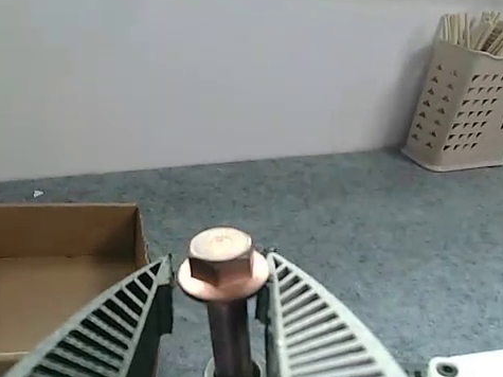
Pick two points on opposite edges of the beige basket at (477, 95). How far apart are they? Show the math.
True span: about 15.3 cm
Opposite edges: (453, 170), (489, 54)
Span in pixels = sqrt((489 - 453)^2 + (170 - 54)^2) = 121 px
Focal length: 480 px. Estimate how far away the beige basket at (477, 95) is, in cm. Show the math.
Distance = focal length * true span / span in pixels = 480 * 15.3 / 121 = 60.7 cm
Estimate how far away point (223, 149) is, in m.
0.576
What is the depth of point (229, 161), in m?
0.588
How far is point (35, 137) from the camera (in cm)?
48.4
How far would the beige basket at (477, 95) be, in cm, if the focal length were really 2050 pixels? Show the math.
Distance = focal length * true span / span in pixels = 2050 * 15.3 / 121 = 259.2 cm
